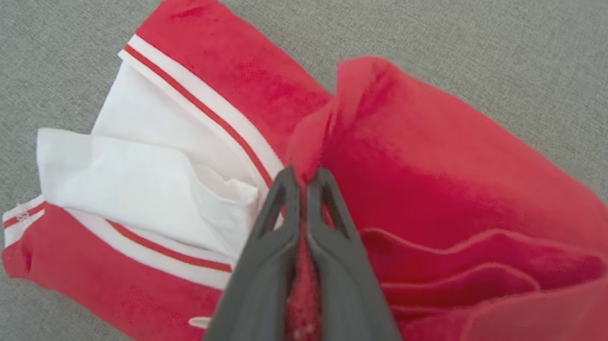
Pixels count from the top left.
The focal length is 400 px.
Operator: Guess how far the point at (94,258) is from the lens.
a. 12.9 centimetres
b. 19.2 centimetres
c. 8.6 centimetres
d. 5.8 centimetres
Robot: b
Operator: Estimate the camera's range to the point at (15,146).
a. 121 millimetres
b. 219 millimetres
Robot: b
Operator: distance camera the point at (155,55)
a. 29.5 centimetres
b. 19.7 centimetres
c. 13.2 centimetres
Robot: b
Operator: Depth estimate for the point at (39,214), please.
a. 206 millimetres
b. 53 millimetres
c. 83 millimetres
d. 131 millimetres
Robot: a
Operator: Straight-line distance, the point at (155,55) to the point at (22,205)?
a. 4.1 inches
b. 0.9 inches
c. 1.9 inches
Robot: a
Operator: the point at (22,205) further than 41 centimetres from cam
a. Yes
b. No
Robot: b
